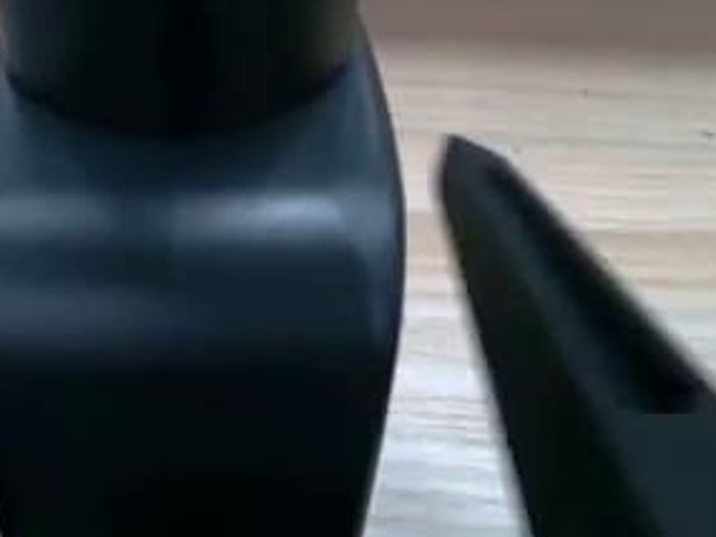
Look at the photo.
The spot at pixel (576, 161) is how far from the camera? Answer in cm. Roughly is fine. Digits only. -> 25
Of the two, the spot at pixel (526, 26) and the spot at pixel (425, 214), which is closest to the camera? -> spot at pixel (425, 214)
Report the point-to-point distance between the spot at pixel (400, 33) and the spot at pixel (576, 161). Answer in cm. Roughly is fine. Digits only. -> 8
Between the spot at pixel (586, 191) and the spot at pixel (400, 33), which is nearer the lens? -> spot at pixel (586, 191)
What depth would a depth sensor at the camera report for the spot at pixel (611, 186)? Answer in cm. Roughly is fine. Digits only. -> 24
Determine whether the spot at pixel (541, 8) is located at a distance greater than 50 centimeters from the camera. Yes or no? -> no
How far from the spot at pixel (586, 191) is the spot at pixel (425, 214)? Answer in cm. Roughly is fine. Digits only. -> 5
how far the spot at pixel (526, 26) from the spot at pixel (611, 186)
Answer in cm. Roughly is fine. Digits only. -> 9
